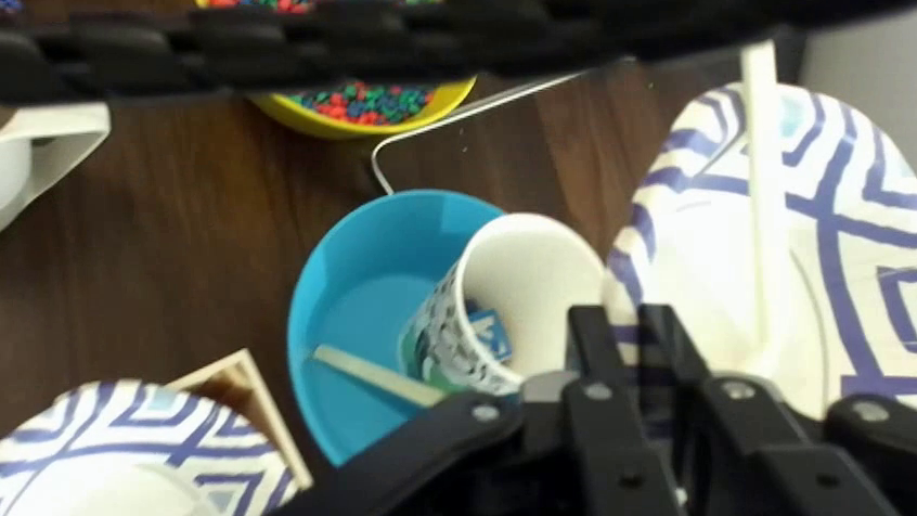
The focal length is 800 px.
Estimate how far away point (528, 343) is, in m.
0.459
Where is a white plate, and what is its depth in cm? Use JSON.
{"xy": [870, 320], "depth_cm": 21.0}
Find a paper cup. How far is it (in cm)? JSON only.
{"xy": [524, 274], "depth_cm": 43.5}
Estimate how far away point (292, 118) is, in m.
0.442
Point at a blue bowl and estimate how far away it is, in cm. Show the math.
Position in the image: (388, 249)
Edge pixels: (318, 443), (423, 191)
Span in pixels = √((423 − 318)² + (443 − 191)²) = 273 px
Actual span ≈ 14.4 cm
Distance from the camera = focal length × actual span ÷ span in pixels = 800 × 14.4 ÷ 273 = 42.2 cm
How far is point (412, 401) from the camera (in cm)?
44.2
